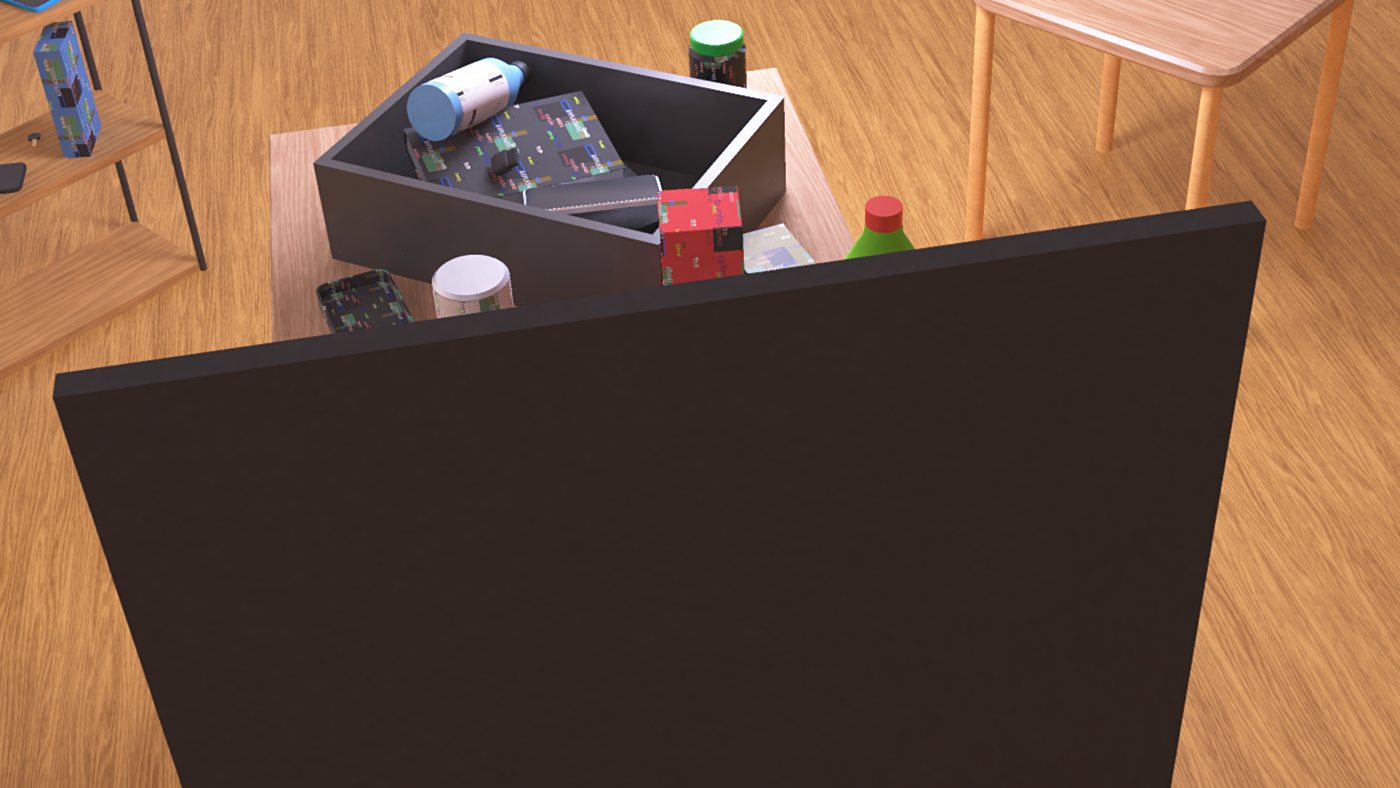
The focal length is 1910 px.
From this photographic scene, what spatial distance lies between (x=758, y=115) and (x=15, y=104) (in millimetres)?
2106

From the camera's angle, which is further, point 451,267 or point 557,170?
point 557,170

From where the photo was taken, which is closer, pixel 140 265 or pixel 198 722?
pixel 198 722

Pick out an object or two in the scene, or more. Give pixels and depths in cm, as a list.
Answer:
- tray (362, 302): 197.4 cm
- plug (504, 161): 199.2 cm

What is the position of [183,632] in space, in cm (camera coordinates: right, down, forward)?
(-28.6, 13.2, 105.7)

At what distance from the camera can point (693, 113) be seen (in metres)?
2.083

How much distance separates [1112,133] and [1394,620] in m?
1.147

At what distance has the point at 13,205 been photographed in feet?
9.254

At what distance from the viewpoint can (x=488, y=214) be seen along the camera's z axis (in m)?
1.902

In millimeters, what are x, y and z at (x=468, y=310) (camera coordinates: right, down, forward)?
(-218, -79, 1798)

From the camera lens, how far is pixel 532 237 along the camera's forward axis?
1894mm

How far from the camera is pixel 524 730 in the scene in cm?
115.6

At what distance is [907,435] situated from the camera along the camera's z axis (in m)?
1.065

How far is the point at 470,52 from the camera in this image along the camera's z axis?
7.127 feet

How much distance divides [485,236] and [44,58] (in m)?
1.202

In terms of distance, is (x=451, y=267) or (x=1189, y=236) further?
(x=451, y=267)

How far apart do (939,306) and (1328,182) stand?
2.384 meters

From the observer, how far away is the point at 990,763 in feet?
4.127
